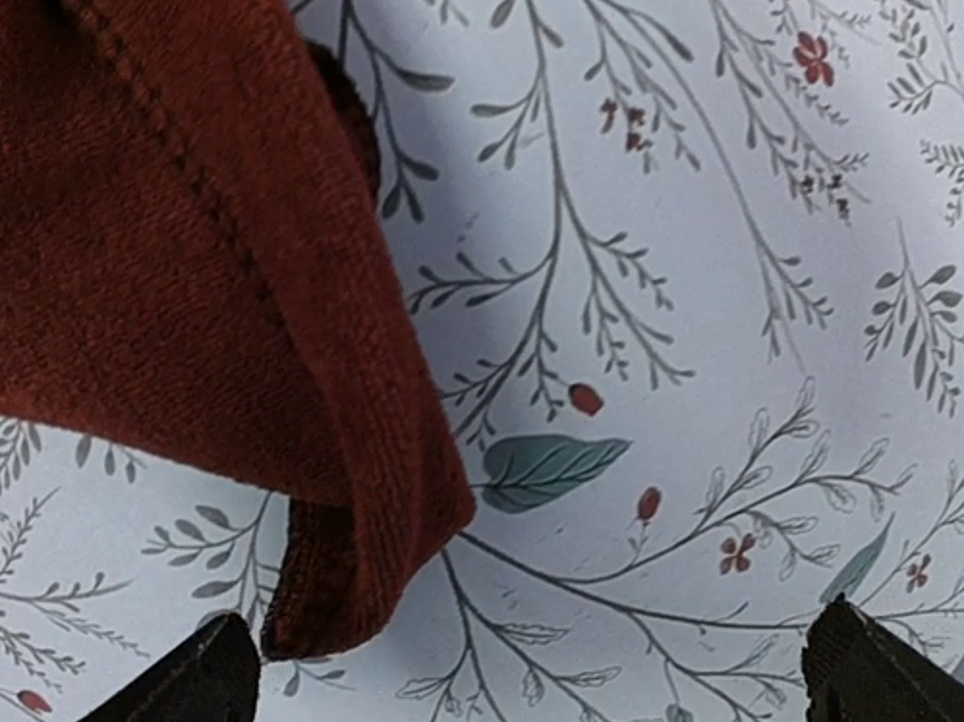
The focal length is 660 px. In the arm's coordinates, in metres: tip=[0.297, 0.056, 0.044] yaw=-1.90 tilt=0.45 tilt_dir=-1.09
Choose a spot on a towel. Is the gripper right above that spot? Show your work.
Towel: pixel (145, 253)
Going straight down, the gripper lands at: (471, 550)
Gap right in the image ≈ -0.054 m
Gap up in the image ≈ 0.064 m
Image right, in the arm's axes = (cos(yaw), sin(yaw)) = (cos(-1.90), sin(-1.90)) = (-0.323, -0.946)
Image up, in the arm's axes = (-sin(yaw), cos(yaw)) = (0.946, -0.323)
Move = gap right · image right + gap up · image up = -0.054 · (-0.323, -0.946) + 0.064 · (0.946, -0.323) = (0.078, 0.030) m
Goal = tip + move = (0.297, 0.056) + (0.078, 0.030) = (0.375, 0.086) m
Distance to move = √(0.078² + 0.030²) = 0.084 m
Lined up (within 0.02 m)? 0.084 ≥ 0.02, so no
